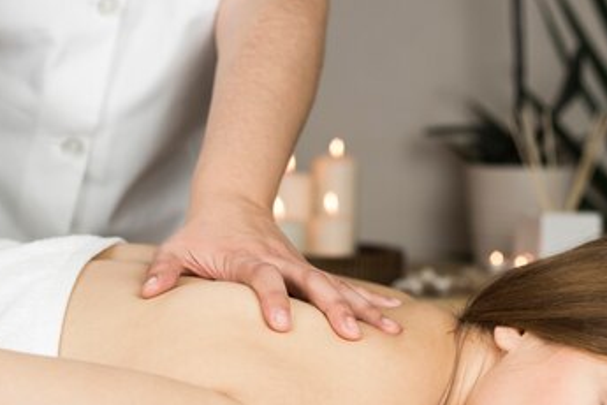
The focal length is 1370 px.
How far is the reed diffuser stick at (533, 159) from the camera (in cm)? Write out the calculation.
Edge pixels: (523, 106), (546, 211)
Real size ≈ 26.3 cm
Apparent size = sqrt((546 - 523)^2 + (211 - 106)^2) = 107 px
Distance from the camera = focal length * real size / apparent size = 1370 * 26.3 / 107 = 336.7 cm
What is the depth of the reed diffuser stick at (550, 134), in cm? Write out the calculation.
Edge pixels: (548, 109), (552, 166)
Real size ≈ 14.5 cm
Apparent size = sqrt((552 - 548)^2 + (166 - 109)^2) = 57 px
Distance from the camera = focal length * real size / apparent size = 1370 * 14.5 / 57 = 348.5 cm
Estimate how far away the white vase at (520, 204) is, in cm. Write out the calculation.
Edge pixels: (463, 176), (571, 176)
Real size ≈ 28.0 cm
Apparent size = 571 - 463 = 108 px
Distance from the camera = focal length * real size / apparent size = 1370 * 28.0 / 108 = 355.2 cm
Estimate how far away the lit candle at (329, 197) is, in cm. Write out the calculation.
Edge pixels: (335, 137), (331, 257)
Real size ≈ 27.6 cm
Apparent size = sqrt((335 - 331)^2 + (257 - 137)^2) = 120 px
Distance from the camera = focal length * real size / apparent size = 1370 * 27.6 / 120 = 315.1 cm
